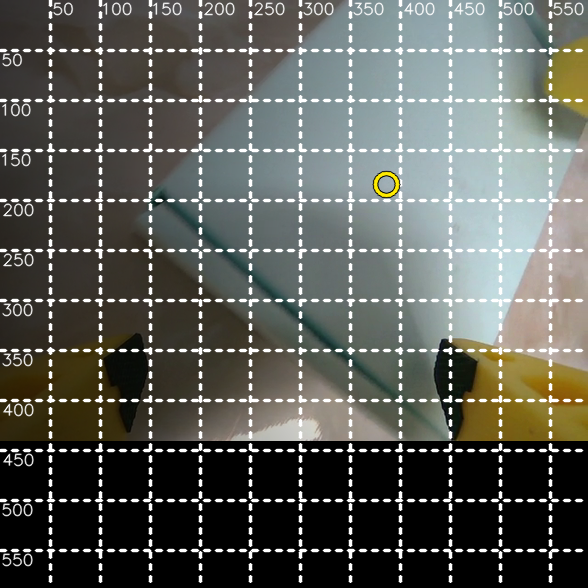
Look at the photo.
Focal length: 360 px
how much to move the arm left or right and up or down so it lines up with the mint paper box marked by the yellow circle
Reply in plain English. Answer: To face the mint paper box marked by the yellow circle head-on, the hand should translate 25 millimeters right and 39 millimeters up.
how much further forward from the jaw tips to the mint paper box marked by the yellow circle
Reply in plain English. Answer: Moving straight along its axis, the tool tip reaches the level of the mint paper box marked by the yellow circle after 23 millimeters.
